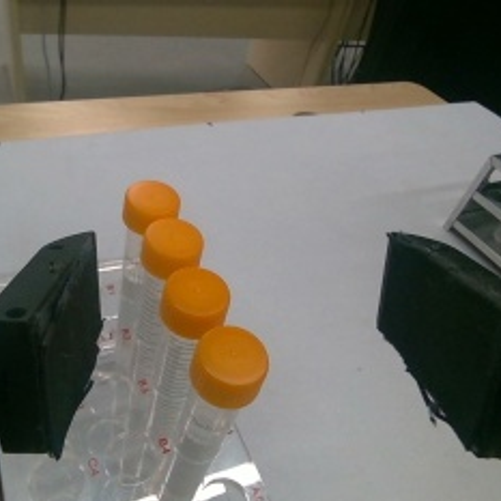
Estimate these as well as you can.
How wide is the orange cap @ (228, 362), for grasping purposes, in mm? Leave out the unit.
19
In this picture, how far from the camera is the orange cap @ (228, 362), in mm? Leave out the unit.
125
